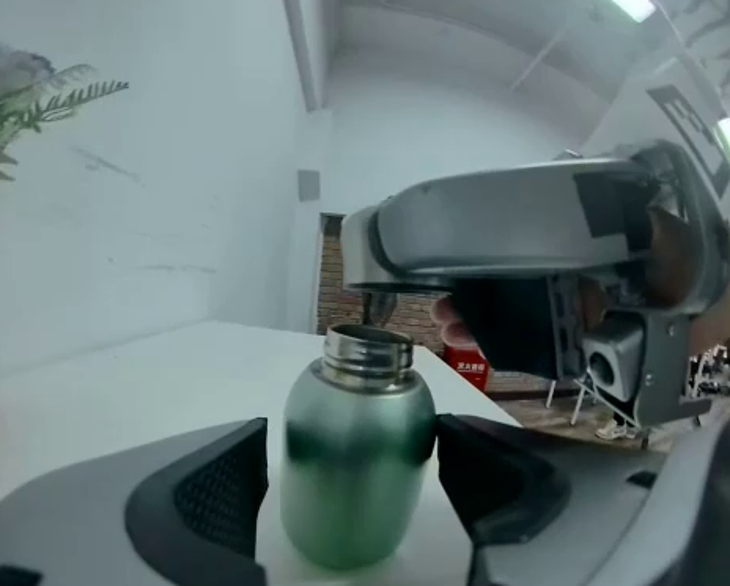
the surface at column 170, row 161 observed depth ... 36.4 centimetres
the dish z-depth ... no dish in this image
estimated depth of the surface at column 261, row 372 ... 32.2 centimetres
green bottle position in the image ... column 353, row 470
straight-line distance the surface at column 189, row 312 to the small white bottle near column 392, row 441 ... not in frame
